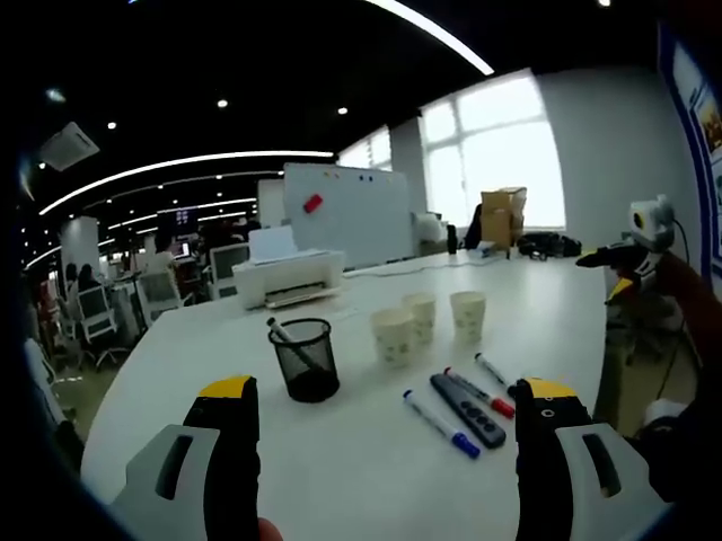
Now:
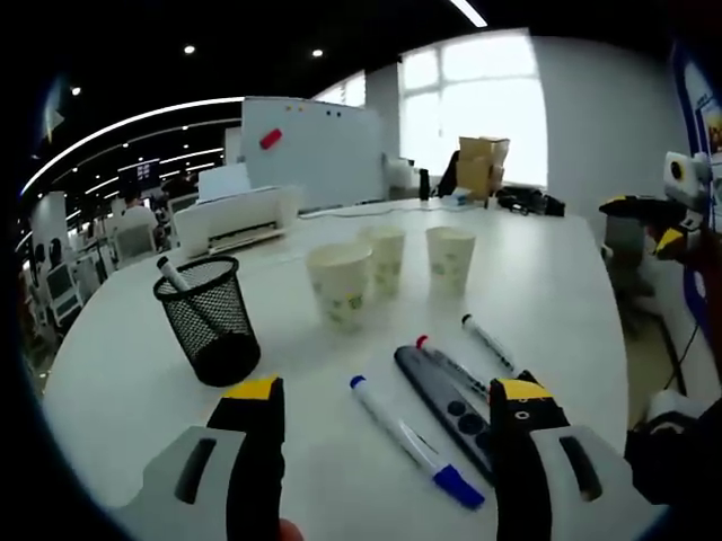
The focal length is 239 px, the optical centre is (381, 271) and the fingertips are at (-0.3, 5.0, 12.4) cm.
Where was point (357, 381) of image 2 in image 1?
[408, 393]
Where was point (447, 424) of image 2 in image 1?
[460, 412]
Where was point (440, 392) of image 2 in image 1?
[457, 397]
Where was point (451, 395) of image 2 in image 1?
[463, 398]
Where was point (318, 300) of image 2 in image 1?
[378, 347]
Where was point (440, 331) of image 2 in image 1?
[460, 364]
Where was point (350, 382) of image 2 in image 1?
[403, 394]
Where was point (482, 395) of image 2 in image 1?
[482, 399]
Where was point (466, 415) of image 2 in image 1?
[471, 408]
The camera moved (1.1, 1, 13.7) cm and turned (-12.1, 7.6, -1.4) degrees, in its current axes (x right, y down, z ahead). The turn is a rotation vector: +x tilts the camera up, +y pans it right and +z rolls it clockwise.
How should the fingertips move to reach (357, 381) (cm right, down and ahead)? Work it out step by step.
Match in image 1: (408, 393)
Lens distortion: too large to triangulate
Depth ≈ 17.1 cm
Right of the camera ≈ -1.9 cm
Down from the camera ≈ 8.6 cm
From the fingertips = (right, down, depth) - fingertips = (-1.9, 8.6, 17.1) - (-0.3, 5.0, 12.4) = (-1.6, 3.6, 4.7) cm
Between the fingers? no
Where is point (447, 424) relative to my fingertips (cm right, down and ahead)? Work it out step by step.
Match in image 1: (460, 412)
Lens distortion: too large to triangulate
Depth ≈ 13.1 cm
Right of the camera ≈ 4.4 cm
Down from the camera ≈ 10.2 cm
From the fingertips = (right, down, depth) - fingertips = (4.4, 10.2, 13.1) - (-0.3, 5.0, 12.4) = (4.7, 5.2, 0.7) cm
Between the fingers? no
